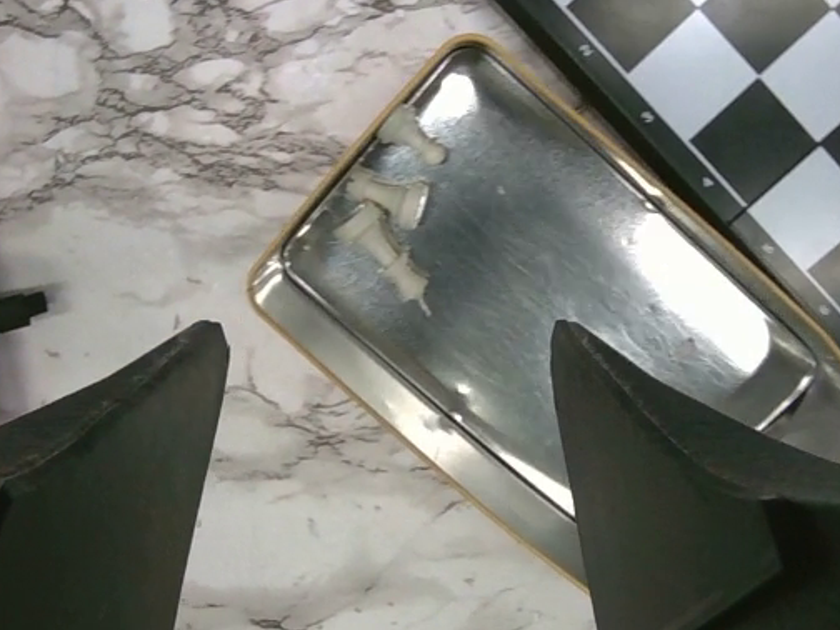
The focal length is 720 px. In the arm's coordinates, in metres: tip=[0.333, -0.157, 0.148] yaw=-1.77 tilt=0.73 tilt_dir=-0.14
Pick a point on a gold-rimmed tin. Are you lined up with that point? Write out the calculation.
Gold-rimmed tin: pixel (577, 255)
Going straight down, the gripper lands at: (417, 246)
Offset right in the picture: about 0.061 m
Offset up in the picture: about -0.003 m
Picture right, in the arm's axes = (cos(yaw), sin(yaw)) = (cos(-1.77), sin(-1.77)) = (-0.198, -0.980)
Picture up, in the arm's axes = (-sin(yaw), cos(yaw)) = (0.980, -0.198)
Move = offset right * picture right + offset up * picture up = 0.061 * (-0.198, -0.980) + (-0.003) * (0.980, -0.198) = (-0.015, -0.059) m
Goal = tip + move = (0.333, -0.157) + (-0.015, -0.059) = (0.318, -0.216) m
Distance to move = sqrt((-0.015)^2 + (-0.059)^2) = 0.061 m
Lined up (within 0.02 m)? 0.061 >= 0.02, so no
